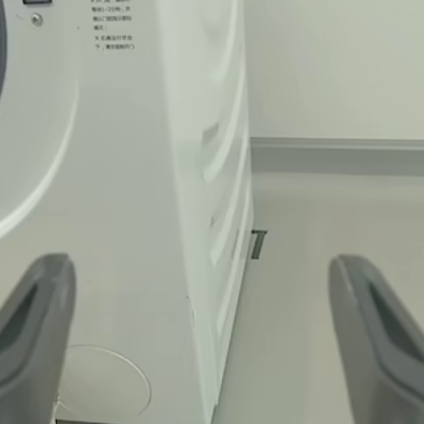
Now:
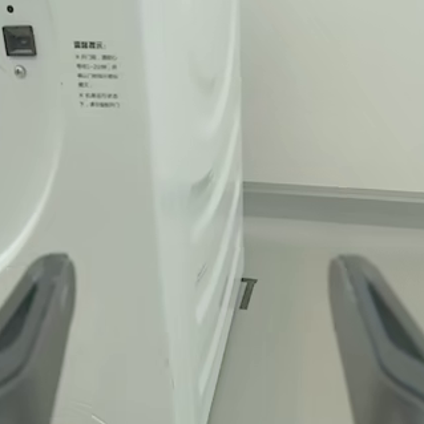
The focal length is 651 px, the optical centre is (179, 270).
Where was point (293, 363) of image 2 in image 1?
[304, 307]
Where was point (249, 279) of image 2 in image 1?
[259, 231]
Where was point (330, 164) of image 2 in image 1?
[334, 115]
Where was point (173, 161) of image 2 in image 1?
[186, 102]
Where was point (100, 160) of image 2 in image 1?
[117, 102]
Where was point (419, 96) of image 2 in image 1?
[420, 43]
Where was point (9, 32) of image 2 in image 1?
out of view
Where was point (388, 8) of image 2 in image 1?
out of view
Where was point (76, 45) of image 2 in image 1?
out of view
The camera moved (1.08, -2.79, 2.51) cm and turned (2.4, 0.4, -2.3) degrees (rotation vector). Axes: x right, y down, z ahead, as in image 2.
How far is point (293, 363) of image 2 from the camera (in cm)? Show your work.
Same point in image 1: (304, 307)
Lens distortion: small
With the camera's turn undone = (304, 307) rotated by (-2.4, -0.4, 2.3) degrees = (298, 339)
Disparity in y = 339 − 363 = -24 px
Pixels from centre = 339 − 270 = 69 px
Depth = (focal length × move down − pixels from centre × move ahead) / disparity = (651 × (-2.79) − 69 × 2.51) / (-24) = (-1816.29 − 173.19) / (-24) = -1989.48 / (-24) = 82.9 cm
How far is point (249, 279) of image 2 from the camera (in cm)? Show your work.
Same point in image 1: (259, 231)
Lens distortion: small
With the camera's turn undone = (259, 231) rotated by (-2.4, -0.4, 2.3) degrees = (255, 261)
Disparity in y = 261 − 279 = -18 px
Pixels from centre = 261 − 270 = -9 px
Depth = (focal length × move down − pixels from centre × move ahead) / disparity = (651 × (-2.79) − (-9) × 2.51) / (-18) = (-1816.29 − (-22.59)) / (-18) = -1793.7 / (-18) = 99.7 cm
